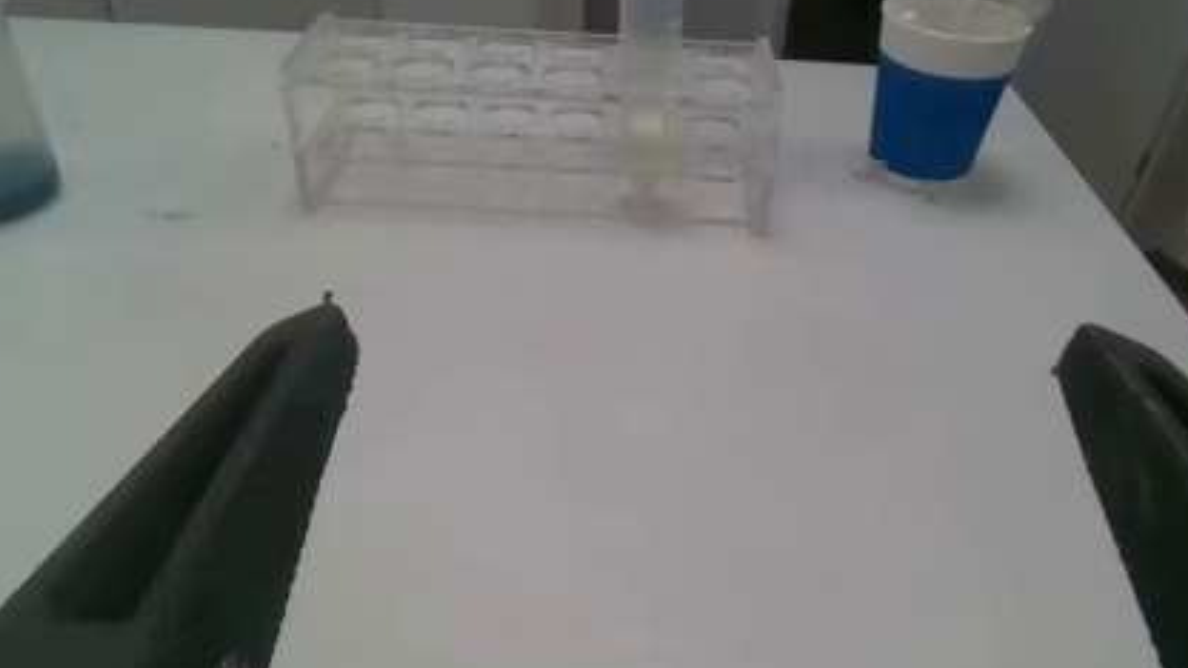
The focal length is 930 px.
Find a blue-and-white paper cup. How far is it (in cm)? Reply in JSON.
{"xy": [952, 35], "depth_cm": 45.8}
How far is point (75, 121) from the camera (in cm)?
53.6
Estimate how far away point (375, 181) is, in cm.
47.8
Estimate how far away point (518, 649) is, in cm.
28.5
